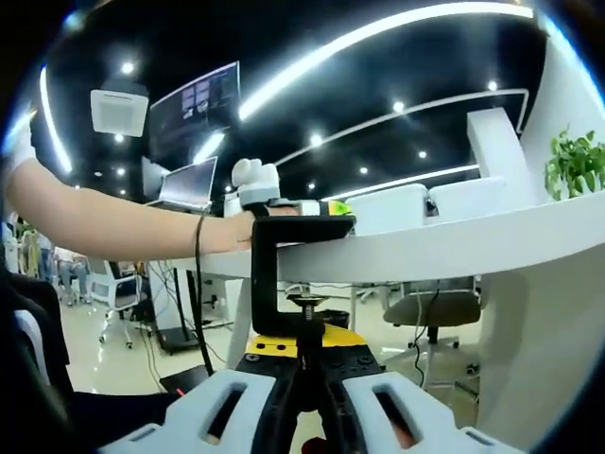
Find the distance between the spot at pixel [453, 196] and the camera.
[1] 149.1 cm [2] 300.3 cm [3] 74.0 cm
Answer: [3]
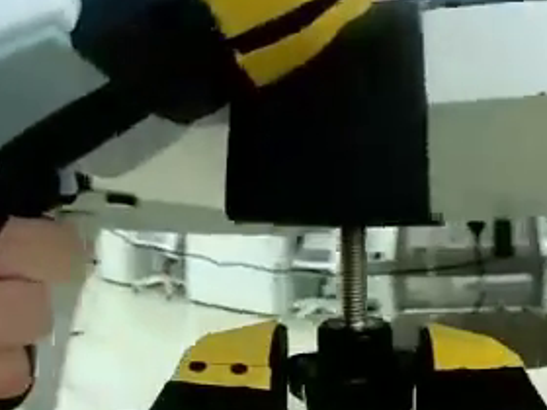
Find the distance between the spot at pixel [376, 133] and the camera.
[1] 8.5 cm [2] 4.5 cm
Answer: [1]
